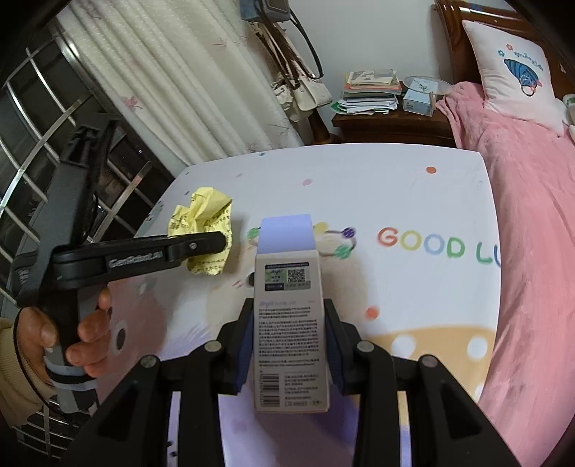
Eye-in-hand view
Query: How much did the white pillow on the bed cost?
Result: I can't tell the pillow's price from a photo.
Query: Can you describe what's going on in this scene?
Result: In a bedroom, a black gripper is holding a tall, slim box covered in printed text over a white table surface decorated with colourful designs. A hand grips a black handled device on the left, near a crumpled yellow wrapper. Behind the table are a pale curtain, a dark wooden nightstand with papers on it, and a bed with pink bedding.
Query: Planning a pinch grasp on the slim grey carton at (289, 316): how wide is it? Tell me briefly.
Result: Just about 1.4 inches.
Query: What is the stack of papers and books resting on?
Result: A dark wooden nightstand
